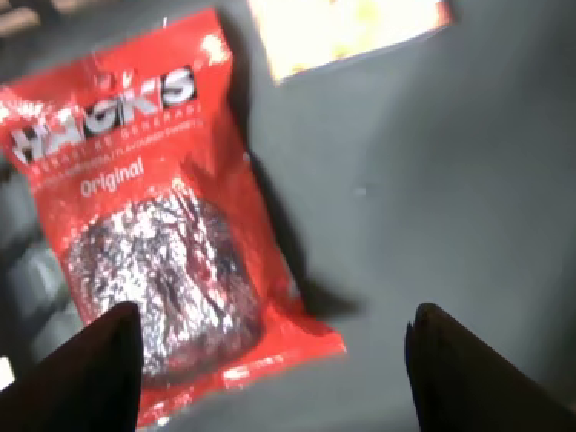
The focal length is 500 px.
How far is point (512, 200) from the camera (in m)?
0.221
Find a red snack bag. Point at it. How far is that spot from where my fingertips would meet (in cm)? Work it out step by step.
Where the fingertips would meet: pixel (267, 332), depth ~ 9.5 cm
Red snack bag: pixel (111, 126), depth ~ 20.3 cm
Forward = object depth - fingertip depth = 20.3 - 9.5 = 10.8 cm
Right of the fingertips ~ -6.4 cm
Down from the fingertips ~ -4.6 cm
Straight-line distance = sqrt(forward**2 + right**2 + down**2) = sqrt(10.8**2 + (-6.4)**2 + (-4.6)**2) = 13.4 cm
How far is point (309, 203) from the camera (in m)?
0.226
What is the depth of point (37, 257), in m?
0.230
